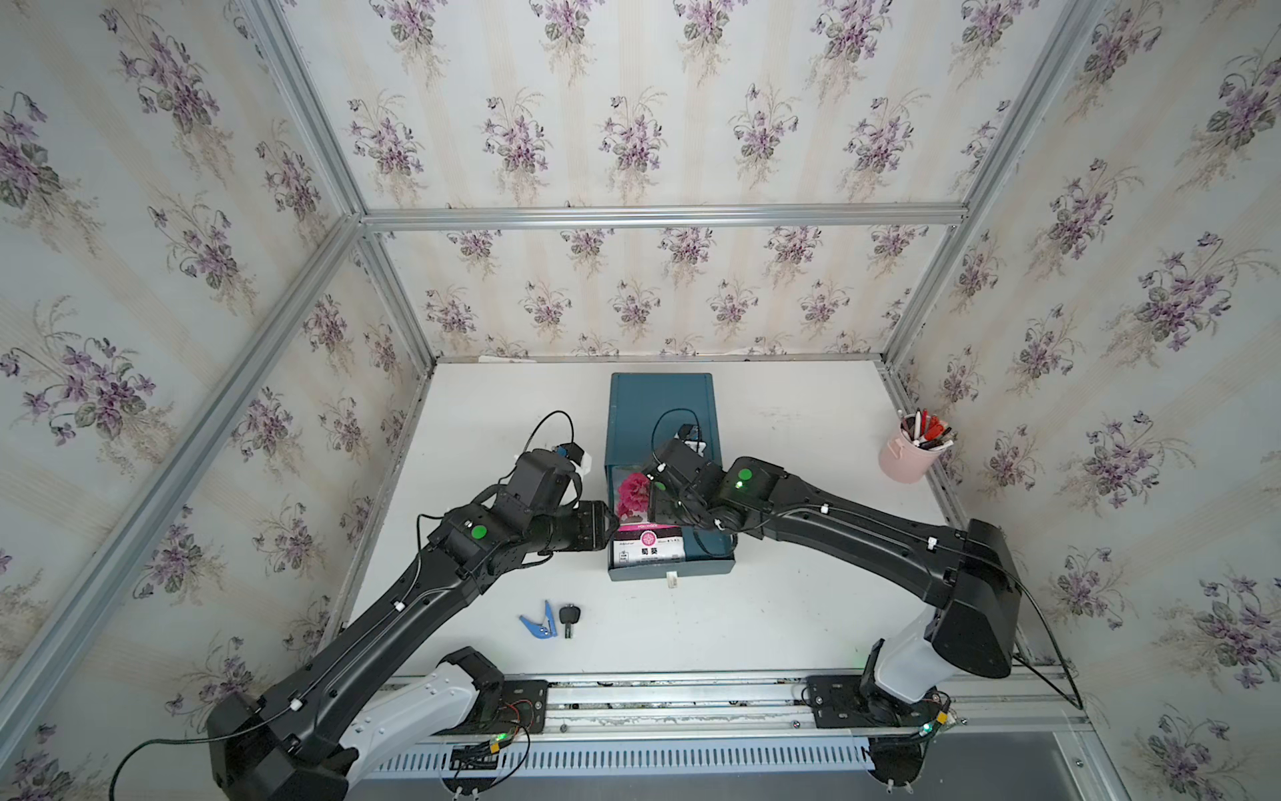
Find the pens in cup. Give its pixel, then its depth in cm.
(926, 432), 96.8 cm
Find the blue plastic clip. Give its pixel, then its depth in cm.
(547, 629), 80.1 cm
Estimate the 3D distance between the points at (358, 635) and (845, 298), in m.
1.128
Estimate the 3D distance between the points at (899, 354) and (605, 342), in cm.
74.4
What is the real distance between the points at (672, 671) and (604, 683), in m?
0.110
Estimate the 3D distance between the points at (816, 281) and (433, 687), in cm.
104.8
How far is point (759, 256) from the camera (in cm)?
107.0
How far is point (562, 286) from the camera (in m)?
1.106
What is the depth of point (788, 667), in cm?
78.6
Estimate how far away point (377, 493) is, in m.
1.032
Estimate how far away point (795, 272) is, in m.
1.102
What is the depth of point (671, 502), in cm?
60.7
